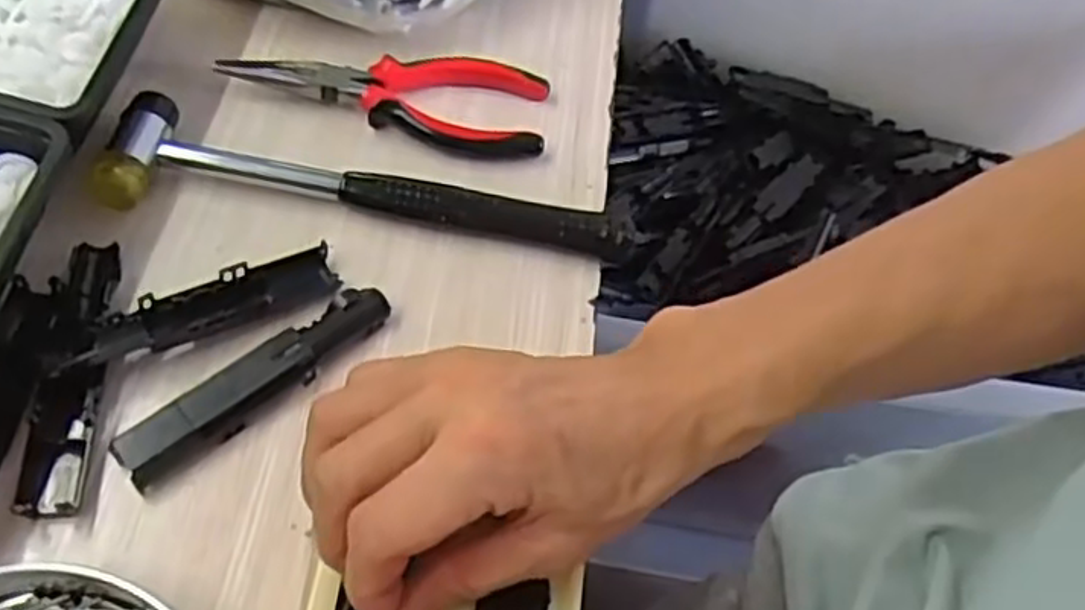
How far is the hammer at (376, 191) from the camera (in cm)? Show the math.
Edge pixels: (94, 163), (611, 221)
Real span across the line of sight ~ 23.4 cm
Span in pixels = sqrt((611 - 94)**2 + (221 - 163)**2) = 520 px
Focal length ~ 940 px
Distance = focal length * real span / span in pixels = 940 * 23.4 / 520 = 42.3 cm
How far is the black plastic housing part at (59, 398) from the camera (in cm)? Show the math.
Edge pixels: (91, 246), (46, 520)
Real span across the line of sight ~ 10.9 cm
Span in pixels = sqrt((91 - 46)**2 + (520 - 246)**2) = 278 px
Distance = focal length * real span / span in pixels = 940 * 10.9 / 278 = 36.9 cm
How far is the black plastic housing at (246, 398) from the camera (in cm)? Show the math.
Edge pixels: (121, 468), (386, 297)
Real span across the line of sight ~ 12.4 cm
Span in pixels = sqrt((386 - 121)**2 + (468 - 297)**2) = 315 px
Distance = focal length * real span / span in pixels = 940 * 12.4 / 315 = 37.0 cm
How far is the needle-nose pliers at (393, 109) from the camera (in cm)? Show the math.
Edge pixels: (213, 66), (547, 98)
Real span across the line of sight ~ 16.4 cm
Span in pixels = sqrt((547 - 213)**2 + (98 - 66)**2) = 336 px
Distance = focal length * real span / span in pixels = 940 * 16.4 / 336 = 45.9 cm
